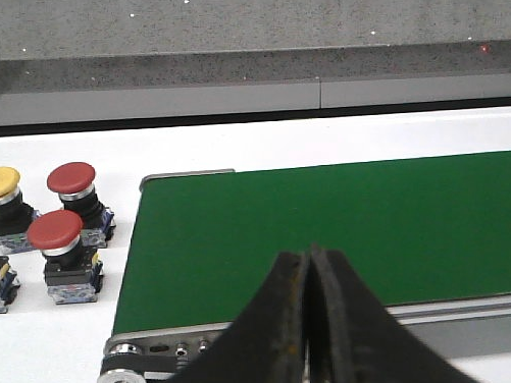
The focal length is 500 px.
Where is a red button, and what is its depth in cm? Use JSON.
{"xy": [70, 178], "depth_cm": 41.4}
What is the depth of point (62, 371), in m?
0.360
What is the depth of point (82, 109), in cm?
58.8
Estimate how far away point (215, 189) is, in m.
0.412
